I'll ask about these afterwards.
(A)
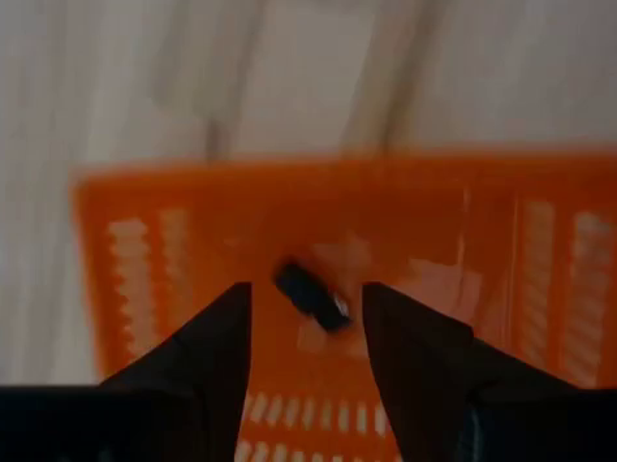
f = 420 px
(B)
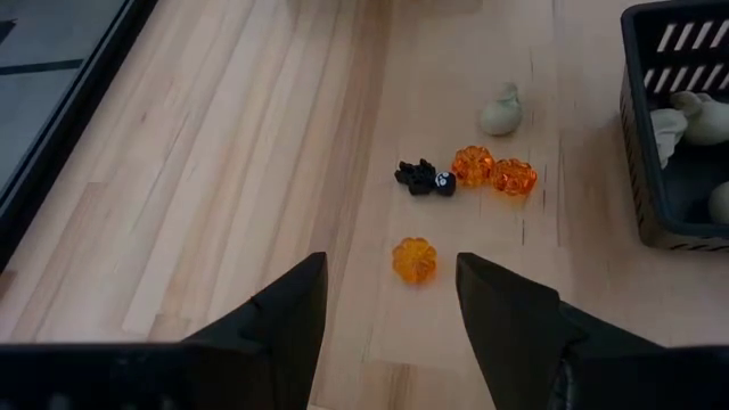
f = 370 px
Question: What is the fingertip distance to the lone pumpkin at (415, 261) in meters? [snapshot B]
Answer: I'd put it at 0.079 metres.

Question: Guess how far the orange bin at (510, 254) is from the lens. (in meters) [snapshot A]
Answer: Maybe 0.152 metres.

